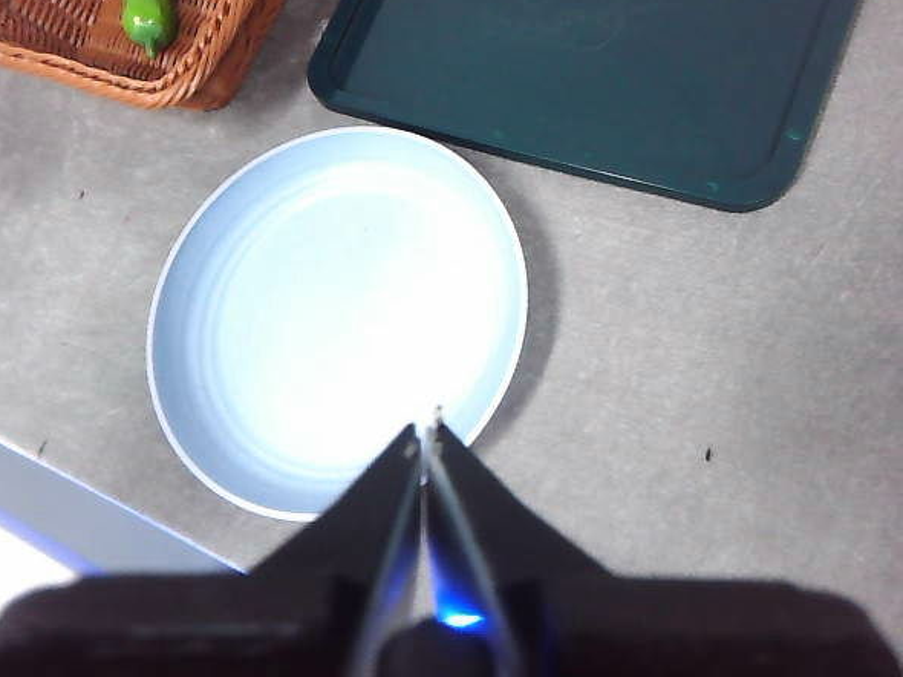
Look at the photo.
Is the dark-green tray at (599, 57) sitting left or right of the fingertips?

Right.

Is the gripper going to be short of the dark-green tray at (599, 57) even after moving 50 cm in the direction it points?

No.

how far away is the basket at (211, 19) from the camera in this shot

Around 36 cm.

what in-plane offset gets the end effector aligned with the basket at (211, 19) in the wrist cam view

Left: 11 cm and up: 8 cm.

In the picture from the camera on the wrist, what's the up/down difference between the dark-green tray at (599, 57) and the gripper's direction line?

Up: 6 cm.

